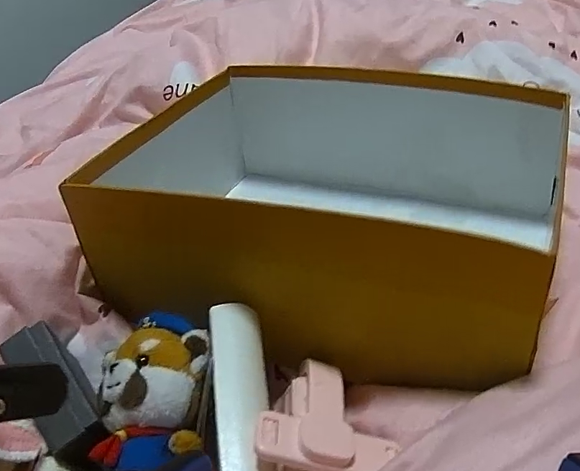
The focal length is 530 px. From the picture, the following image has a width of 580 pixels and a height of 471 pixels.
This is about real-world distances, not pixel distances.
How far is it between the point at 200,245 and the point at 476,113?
24.2 centimetres

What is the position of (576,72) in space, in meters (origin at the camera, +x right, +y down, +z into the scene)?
(0.313, -0.200, 0.532)

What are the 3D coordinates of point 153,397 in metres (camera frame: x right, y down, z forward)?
(-0.072, 0.079, 0.261)

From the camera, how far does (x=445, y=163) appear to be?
44.1 cm

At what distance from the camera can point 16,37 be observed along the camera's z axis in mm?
1523

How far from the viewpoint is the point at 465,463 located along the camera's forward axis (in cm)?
19.2

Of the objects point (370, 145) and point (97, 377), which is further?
point (370, 145)

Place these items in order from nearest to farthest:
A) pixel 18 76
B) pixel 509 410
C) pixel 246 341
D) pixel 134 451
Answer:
pixel 509 410, pixel 134 451, pixel 246 341, pixel 18 76

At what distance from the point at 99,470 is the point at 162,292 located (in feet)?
0.407

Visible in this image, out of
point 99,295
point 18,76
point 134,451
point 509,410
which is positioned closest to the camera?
point 509,410

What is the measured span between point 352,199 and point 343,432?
27.7cm

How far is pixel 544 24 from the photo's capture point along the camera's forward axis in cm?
68.1

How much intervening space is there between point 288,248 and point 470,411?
0.403 ft

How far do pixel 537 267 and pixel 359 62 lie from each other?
43.1cm

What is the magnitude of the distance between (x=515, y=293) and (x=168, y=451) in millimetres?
187

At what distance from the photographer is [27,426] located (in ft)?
0.873

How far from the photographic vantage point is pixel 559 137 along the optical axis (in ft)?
1.243

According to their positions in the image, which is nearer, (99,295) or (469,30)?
(99,295)

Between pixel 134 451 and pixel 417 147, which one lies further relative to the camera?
pixel 417 147

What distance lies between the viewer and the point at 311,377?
0.274 m

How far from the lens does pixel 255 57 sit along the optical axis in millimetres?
604

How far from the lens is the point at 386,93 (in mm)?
431

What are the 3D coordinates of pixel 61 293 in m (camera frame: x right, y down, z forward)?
(-0.163, 0.035, 0.356)
